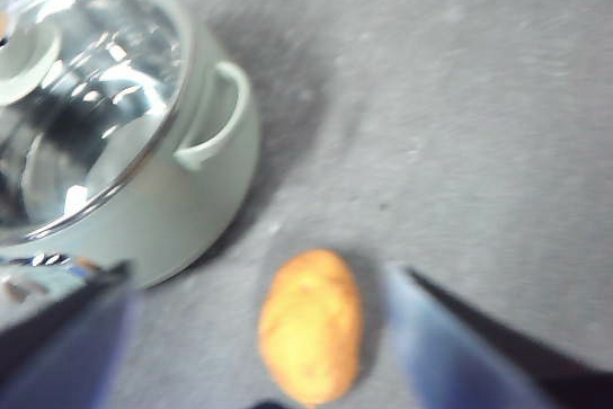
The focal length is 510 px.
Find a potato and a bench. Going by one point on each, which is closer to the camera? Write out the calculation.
Potato: pixel (311, 326), depth ≈ 30.6 cm
Bench: pixel (478, 74), depth ≈ 40.2 cm
Compare the depths: 30.6 < 40.2
Closer to the camera: potato
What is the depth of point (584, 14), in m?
0.392
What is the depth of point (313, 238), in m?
0.392
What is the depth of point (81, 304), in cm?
10.1
